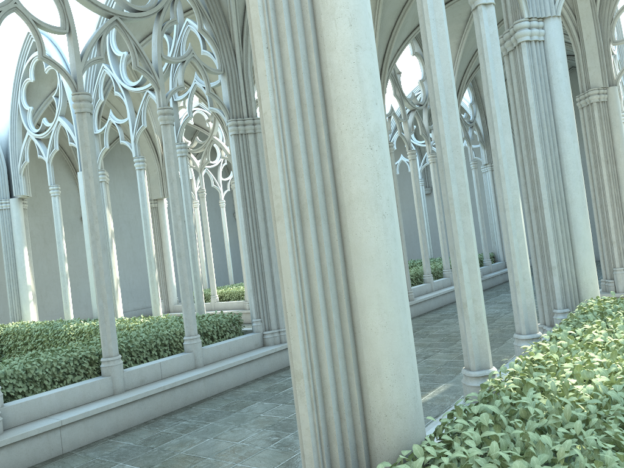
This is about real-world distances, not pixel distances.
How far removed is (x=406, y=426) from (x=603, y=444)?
75cm

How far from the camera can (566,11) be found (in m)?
10.0

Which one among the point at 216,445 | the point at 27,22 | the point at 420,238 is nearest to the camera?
the point at 216,445

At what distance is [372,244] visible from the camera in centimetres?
231

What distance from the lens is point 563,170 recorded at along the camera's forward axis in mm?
6065

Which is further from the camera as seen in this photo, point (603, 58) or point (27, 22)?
point (603, 58)

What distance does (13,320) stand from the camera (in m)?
13.8

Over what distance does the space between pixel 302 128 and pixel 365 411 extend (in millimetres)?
1255

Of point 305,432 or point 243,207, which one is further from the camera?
point 243,207

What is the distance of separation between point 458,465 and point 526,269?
9.42ft

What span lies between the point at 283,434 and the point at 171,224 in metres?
19.1

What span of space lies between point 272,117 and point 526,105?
4749 mm

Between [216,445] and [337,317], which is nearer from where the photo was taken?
[337,317]

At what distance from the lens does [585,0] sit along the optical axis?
382 inches

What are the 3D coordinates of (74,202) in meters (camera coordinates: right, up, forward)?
(-8.76, 1.16, 19.94)

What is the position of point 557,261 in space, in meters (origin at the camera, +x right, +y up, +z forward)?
(2.72, -0.30, 5.98)

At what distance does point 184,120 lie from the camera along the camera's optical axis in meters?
9.83

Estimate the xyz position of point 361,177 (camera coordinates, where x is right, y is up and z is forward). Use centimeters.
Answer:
(21, 24, 232)

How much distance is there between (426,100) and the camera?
15.3 metres

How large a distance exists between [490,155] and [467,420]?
17.5 metres

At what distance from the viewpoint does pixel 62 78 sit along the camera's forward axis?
12.0m

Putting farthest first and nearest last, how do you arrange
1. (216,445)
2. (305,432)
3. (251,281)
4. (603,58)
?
(603,58) → (251,281) → (216,445) → (305,432)

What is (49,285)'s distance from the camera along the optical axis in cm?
1884
